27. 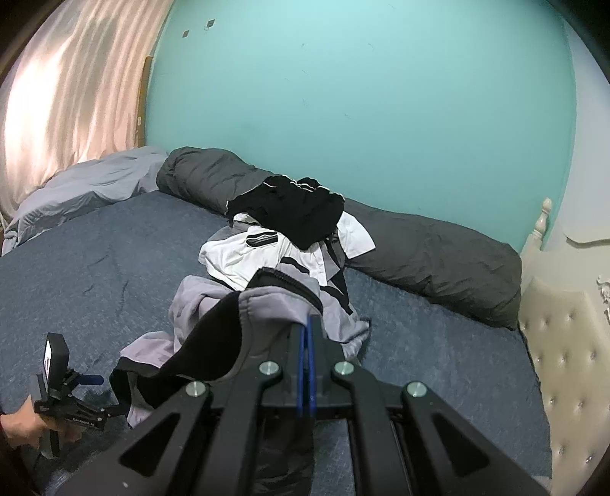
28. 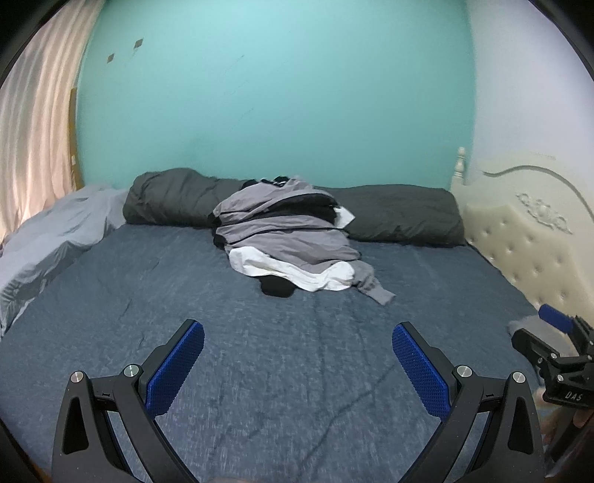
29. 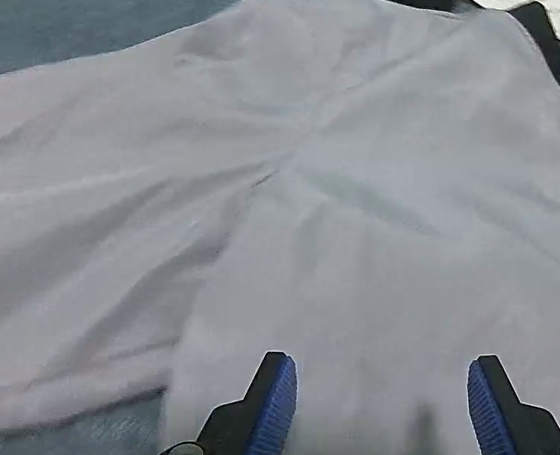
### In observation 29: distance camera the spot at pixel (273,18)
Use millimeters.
257mm

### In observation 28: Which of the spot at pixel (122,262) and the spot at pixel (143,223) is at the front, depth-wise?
The spot at pixel (122,262)

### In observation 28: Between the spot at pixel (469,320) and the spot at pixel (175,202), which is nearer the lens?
The spot at pixel (469,320)

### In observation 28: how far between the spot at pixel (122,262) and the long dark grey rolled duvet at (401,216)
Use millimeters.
1249mm

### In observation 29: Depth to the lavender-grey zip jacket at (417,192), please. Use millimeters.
204mm

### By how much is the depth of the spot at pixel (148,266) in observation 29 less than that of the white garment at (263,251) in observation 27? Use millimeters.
518mm

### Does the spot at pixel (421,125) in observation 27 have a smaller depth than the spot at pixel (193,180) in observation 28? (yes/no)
Yes

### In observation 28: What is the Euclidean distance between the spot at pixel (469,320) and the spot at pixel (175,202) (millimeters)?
1283mm

